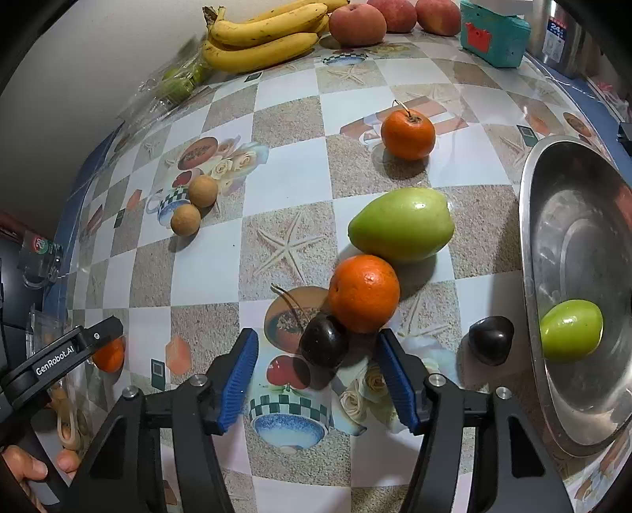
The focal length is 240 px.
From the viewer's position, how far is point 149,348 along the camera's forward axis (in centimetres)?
16.5

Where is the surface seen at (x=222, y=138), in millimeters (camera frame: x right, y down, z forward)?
(-93, -133, 204)

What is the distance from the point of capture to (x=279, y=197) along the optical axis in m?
0.17

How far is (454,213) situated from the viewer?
0.433ft

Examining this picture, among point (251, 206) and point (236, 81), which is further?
point (236, 81)

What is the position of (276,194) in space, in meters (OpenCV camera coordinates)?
(-0.028, -0.055, 0.167)

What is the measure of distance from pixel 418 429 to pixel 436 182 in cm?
14.4

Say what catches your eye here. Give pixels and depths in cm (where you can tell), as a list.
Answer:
- metal container (558, 38)
- dark cherry (324, 341): 11.3 cm
- teal box (493, 33)

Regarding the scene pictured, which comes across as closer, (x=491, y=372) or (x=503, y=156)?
(x=491, y=372)

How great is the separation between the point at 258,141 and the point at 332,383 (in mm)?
197

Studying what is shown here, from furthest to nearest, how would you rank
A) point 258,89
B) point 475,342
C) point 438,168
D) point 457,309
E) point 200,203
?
point 258,89
point 200,203
point 438,168
point 457,309
point 475,342

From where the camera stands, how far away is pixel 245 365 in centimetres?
9.9

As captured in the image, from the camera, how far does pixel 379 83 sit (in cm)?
17.4

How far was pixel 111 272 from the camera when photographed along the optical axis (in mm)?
207

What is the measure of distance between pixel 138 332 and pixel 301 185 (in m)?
0.19

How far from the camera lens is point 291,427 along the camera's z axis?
0.12m

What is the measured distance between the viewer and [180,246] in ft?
0.59

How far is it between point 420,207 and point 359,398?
4.13 inches
